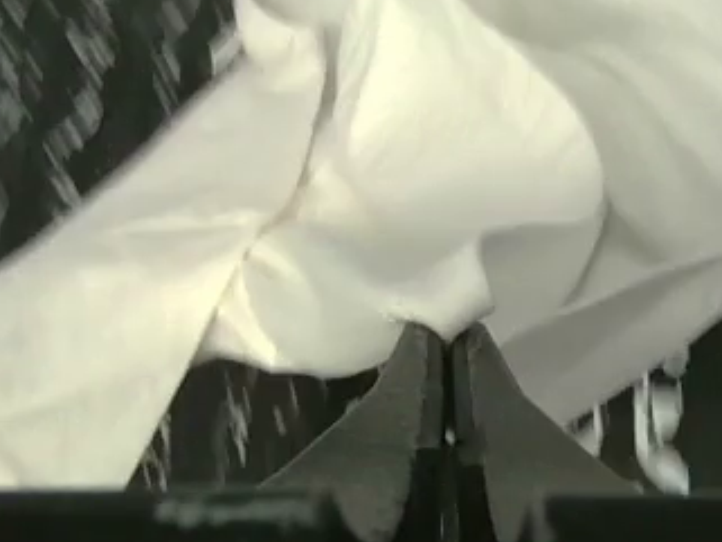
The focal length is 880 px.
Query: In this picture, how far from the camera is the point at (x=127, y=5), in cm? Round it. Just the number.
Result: 74
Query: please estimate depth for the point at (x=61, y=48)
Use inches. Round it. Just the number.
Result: 31
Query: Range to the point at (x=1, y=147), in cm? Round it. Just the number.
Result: 79
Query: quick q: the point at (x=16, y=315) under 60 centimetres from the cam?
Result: Yes.
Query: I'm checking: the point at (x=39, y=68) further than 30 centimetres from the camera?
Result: Yes.
